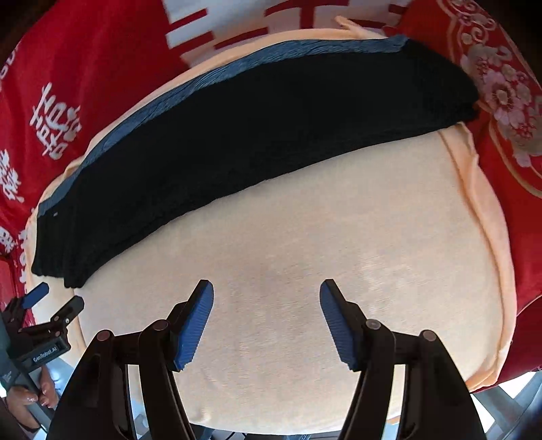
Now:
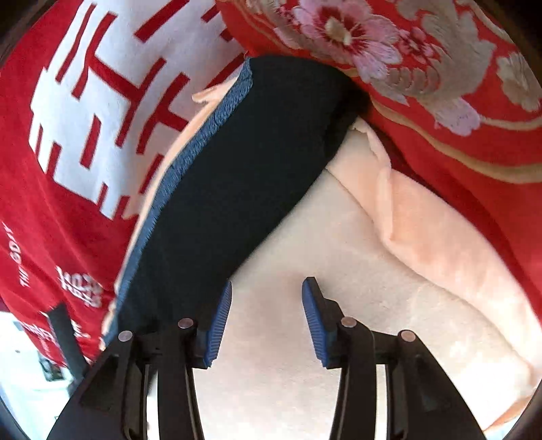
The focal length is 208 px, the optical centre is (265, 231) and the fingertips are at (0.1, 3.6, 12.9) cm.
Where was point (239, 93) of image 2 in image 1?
[382, 47]
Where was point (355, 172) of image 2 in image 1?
[457, 147]
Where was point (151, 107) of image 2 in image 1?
out of view
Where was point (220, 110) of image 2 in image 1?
[354, 43]
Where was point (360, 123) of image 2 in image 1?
[465, 126]
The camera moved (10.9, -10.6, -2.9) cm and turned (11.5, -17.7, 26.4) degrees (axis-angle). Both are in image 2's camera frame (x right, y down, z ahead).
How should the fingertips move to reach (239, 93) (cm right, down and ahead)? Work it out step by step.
Match in image 1: (382, 47)
Lens distortion: too large to triangulate
Depth ≈ 17.8 cm
Right of the camera ≈ -2.6 cm
Down from the camera ≈ -14.2 cm
From the fingertips = (right, down, depth) - fingertips = (-2.6, -14.2, 17.8) - (0.1, 3.6, 12.9) = (-2.7, -17.8, 4.9) cm
Would closing now pinch that exact spot? no
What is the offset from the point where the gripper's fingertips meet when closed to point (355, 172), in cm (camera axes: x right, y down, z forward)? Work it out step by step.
Match in image 1: (457, 147)
Lens distortion: too large to triangulate
Depth ≈ 11.7 cm
Right of the camera ≈ 5.6 cm
Down from the camera ≈ -3.7 cm
From the fingertips = (right, down, depth) - fingertips = (5.6, -3.7, 11.7) - (0.1, 3.6, 12.9) = (5.5, -7.3, -1.2) cm
Would closing now pinch that exact spot? no
